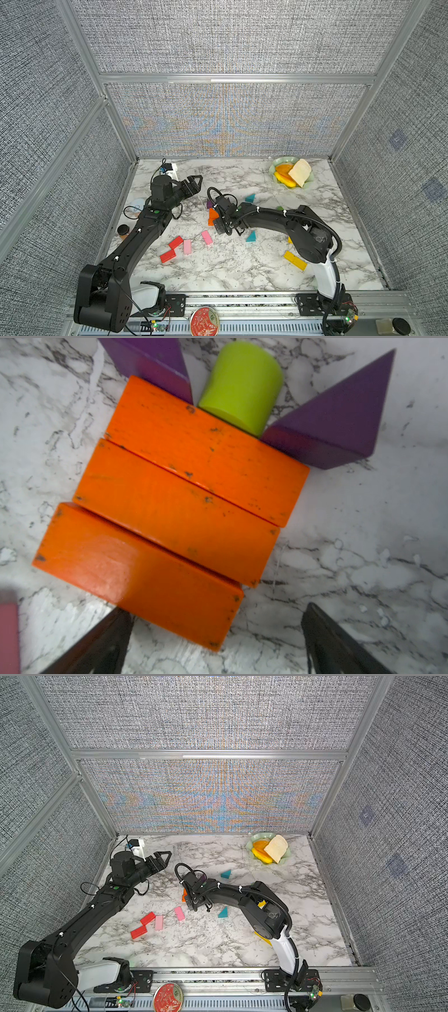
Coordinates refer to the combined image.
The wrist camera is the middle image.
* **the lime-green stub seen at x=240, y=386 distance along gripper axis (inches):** 1.4
